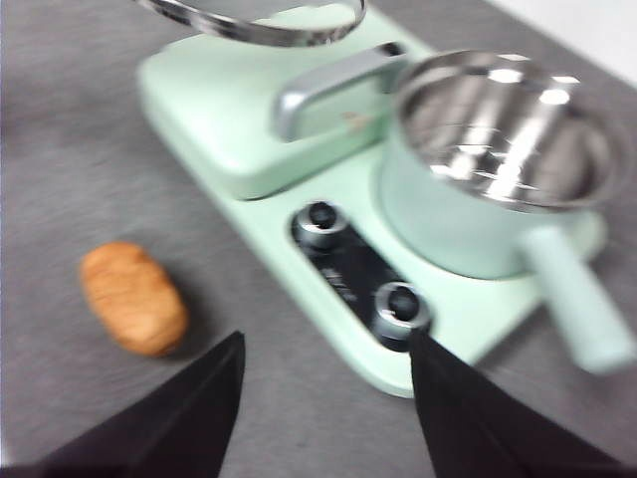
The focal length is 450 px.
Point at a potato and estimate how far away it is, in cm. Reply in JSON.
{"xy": [132, 298], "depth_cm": 30.7}
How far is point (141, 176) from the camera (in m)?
0.427
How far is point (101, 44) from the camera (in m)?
0.535
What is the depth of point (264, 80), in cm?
39.1
